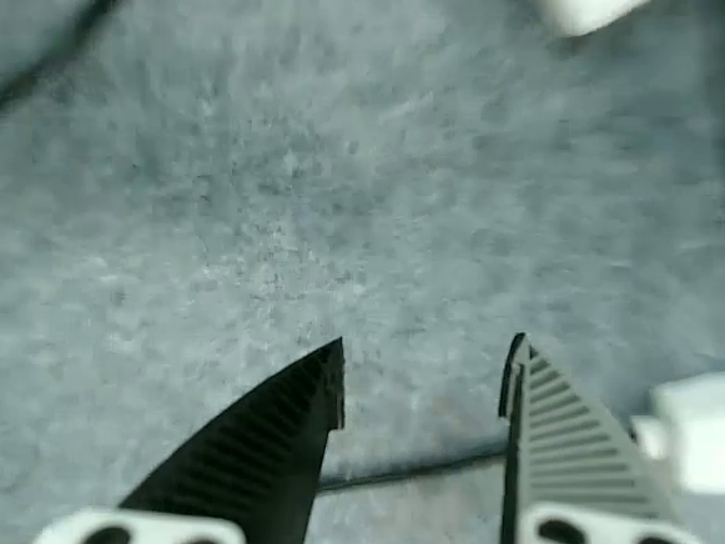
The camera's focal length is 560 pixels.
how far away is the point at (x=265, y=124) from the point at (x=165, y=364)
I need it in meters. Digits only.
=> 0.083
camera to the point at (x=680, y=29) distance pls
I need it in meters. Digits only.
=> 0.136
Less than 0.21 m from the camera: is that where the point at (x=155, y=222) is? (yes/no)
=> Yes
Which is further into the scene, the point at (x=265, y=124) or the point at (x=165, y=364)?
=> point at (x=165, y=364)
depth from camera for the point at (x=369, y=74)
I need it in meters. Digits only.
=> 0.143
